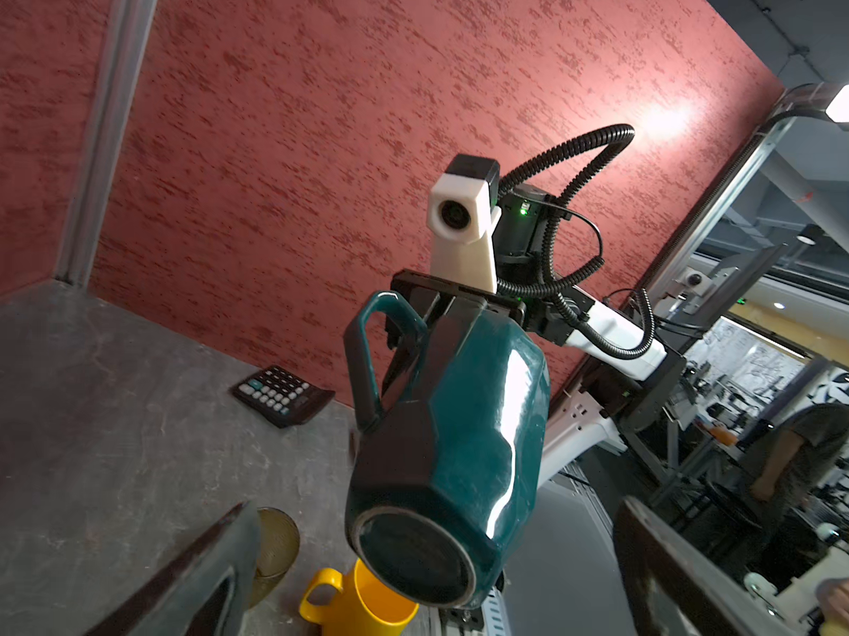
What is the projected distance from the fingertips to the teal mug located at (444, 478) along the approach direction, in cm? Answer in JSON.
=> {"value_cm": 2.0}
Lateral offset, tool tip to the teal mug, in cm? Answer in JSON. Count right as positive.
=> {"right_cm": 0.3}
